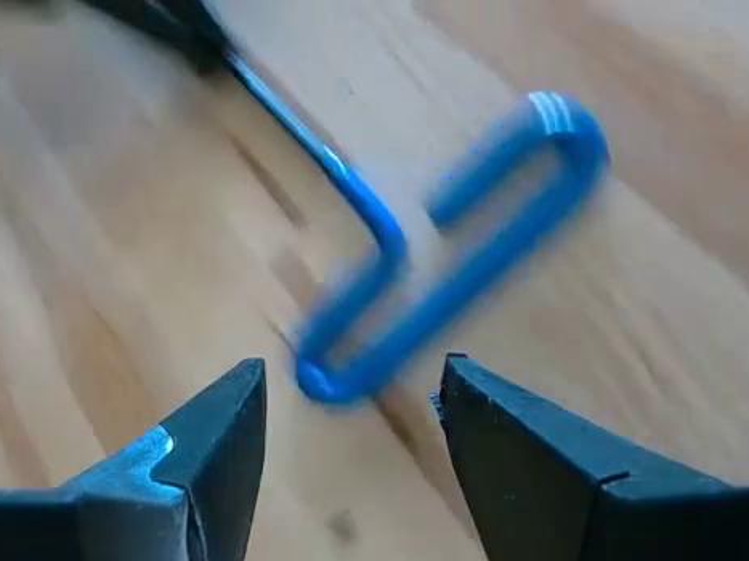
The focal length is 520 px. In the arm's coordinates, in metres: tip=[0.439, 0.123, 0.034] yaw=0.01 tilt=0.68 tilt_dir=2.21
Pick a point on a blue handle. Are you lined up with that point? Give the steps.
Blue handle: pixel (493, 268)
Spot straight below the gripper: (409, 379)
Gap right in the image ≈ 0.024 m
Gap up in the image ≈ 0.029 m
Image right, in the arm's axes = (cos(yaw), sin(yaw)) = (cos(0.01), sin(0.01)) = (1.000, 0.010)
Image up, in the arm's axes = (-sin(yaw), cos(yaw)) = (-0.010, 1.000)
Move = gap right * image right + gap up * image up = 0.024 * (1.000, 0.010) + 0.029 * (-0.010, 1.000) = (0.024, 0.029) m
Target = tip + move = (0.439, 0.123) + (0.024, 0.029) = (0.463, 0.152) m
Distance to move = sqrt(0.024^2 + 0.029^2) = 0.038 m
Lined up (within 0.02 m)? 0.038 >= 0.02, so no
